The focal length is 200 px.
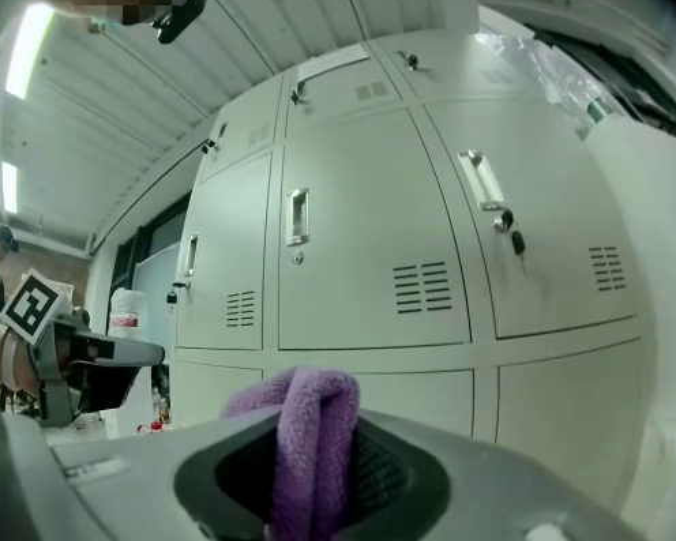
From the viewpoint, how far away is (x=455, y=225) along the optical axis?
261mm

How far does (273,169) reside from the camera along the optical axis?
41.2 centimetres

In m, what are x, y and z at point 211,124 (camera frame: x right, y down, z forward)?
(-1.095, -1.372, 1.509)

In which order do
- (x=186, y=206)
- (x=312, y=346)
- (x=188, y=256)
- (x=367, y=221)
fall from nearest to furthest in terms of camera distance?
(x=312, y=346)
(x=367, y=221)
(x=188, y=256)
(x=186, y=206)

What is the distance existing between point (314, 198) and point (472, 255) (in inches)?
10.12

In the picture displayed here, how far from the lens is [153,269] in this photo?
2002 mm

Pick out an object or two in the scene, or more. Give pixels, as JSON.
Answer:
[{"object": "purple terry cloth", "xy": [316, 414]}]

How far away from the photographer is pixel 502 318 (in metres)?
0.21

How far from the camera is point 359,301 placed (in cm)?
27.1

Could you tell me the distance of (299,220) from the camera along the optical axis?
34.5 cm

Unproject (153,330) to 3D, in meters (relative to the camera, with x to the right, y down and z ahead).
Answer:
(-2.021, 0.599, 1.680)

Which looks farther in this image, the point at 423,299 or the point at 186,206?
the point at 186,206

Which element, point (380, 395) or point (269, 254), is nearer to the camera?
point (380, 395)

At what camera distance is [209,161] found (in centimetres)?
54.0

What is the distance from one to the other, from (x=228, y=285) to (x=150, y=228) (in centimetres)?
333.3

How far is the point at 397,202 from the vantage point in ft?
0.98

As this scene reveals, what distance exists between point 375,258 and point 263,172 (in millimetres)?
321

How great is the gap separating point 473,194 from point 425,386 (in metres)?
0.27
